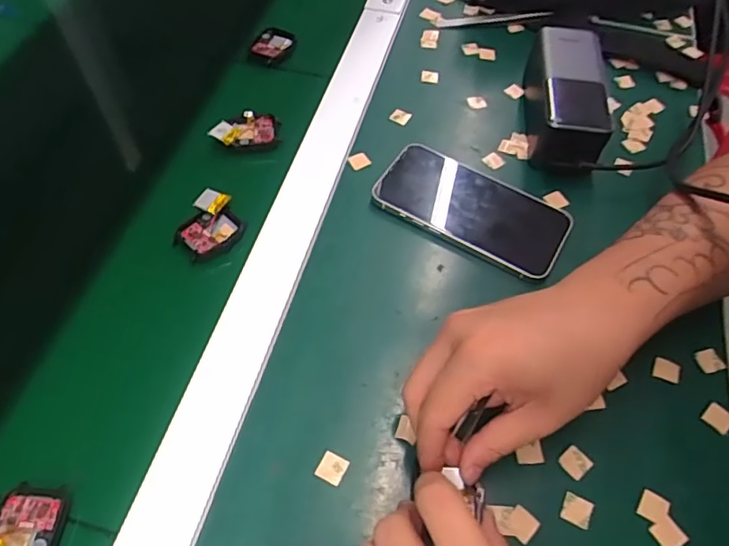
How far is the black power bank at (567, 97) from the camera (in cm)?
46.7
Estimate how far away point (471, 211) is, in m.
0.421
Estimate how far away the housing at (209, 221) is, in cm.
40.9
